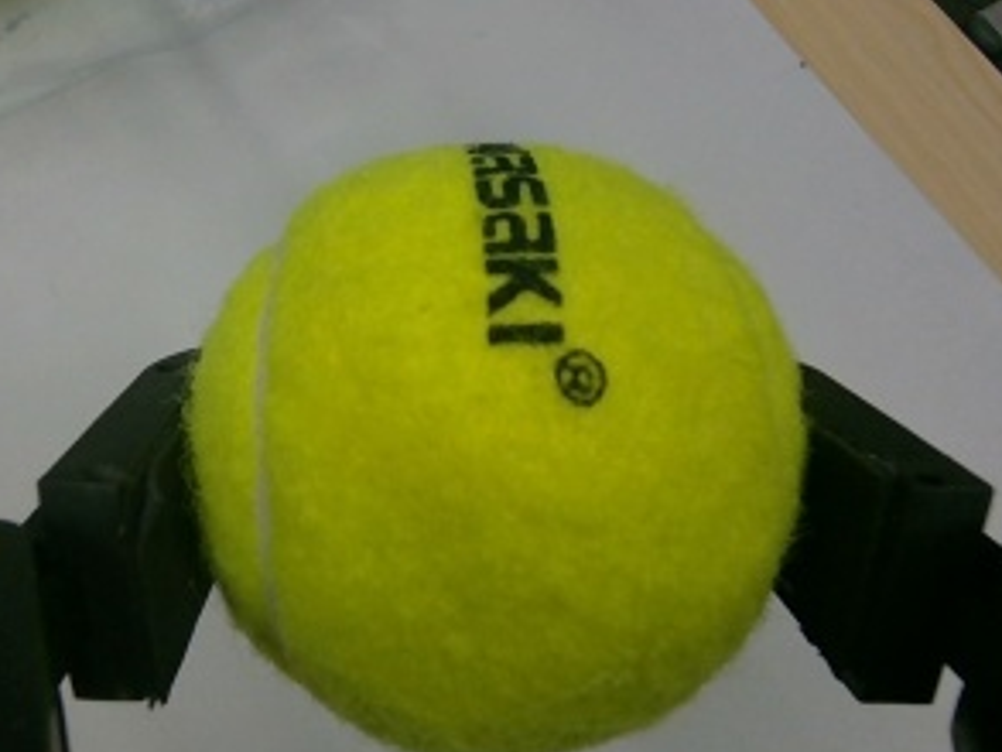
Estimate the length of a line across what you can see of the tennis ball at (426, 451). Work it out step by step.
True size ≈ 5.9 cm
Endpoints: (193, 451), (801, 451)
Size in pixels = 801 - 193 = 608 px
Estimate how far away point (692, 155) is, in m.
0.288
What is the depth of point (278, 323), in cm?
6.8
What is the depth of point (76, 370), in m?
0.250
